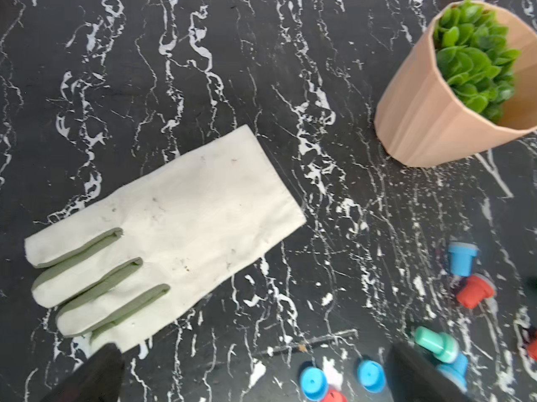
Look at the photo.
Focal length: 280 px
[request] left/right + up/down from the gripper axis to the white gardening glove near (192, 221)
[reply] Aligning the claw with the white gardening glove near (192, 221) in the gripper's frame takes 68mm left and 64mm down.
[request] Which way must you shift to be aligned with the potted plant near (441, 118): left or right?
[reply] The potted plant near (441, 118)? right.
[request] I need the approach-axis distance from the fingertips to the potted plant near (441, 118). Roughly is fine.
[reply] Looks like 202mm.
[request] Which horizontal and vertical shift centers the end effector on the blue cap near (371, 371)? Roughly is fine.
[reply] 116mm right and 187mm down to line up with the blue cap near (371, 371).
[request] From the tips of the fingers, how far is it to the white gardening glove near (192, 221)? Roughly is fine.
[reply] Roughly 211mm.
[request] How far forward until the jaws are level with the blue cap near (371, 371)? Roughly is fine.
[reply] Roughly 118mm ahead of the tips.
